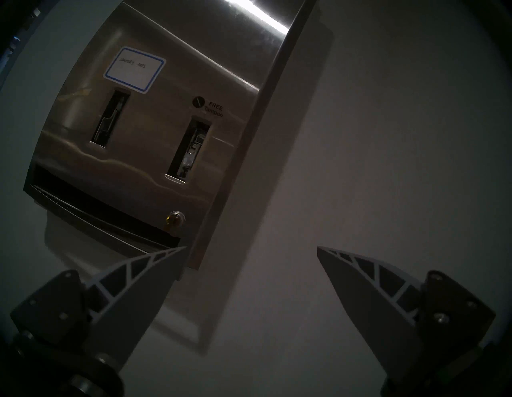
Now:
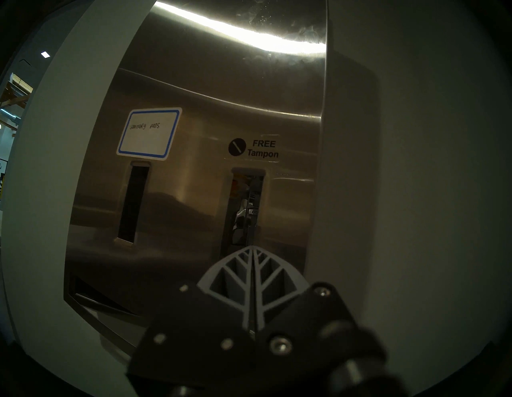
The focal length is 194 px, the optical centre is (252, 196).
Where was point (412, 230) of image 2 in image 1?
[330, 205]
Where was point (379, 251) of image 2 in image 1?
[295, 212]
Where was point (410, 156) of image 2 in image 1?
[347, 145]
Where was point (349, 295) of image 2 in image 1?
[262, 240]
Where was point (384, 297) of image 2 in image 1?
[292, 251]
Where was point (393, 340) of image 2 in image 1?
[294, 293]
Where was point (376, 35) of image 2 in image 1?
[358, 36]
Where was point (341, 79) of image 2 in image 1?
[309, 64]
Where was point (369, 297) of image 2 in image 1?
[278, 247]
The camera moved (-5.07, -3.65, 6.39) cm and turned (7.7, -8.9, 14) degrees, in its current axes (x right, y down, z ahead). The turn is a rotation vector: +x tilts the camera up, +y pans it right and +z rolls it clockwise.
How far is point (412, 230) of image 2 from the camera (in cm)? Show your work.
Match in image 1: (330, 205)
Lens distortion: too large to triangulate
Estimated depth ≈ 29.9 cm
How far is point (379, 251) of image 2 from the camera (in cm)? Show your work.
Match in image 1: (295, 212)
Lens distortion: too large to triangulate
Estimated depth ≈ 29.3 cm
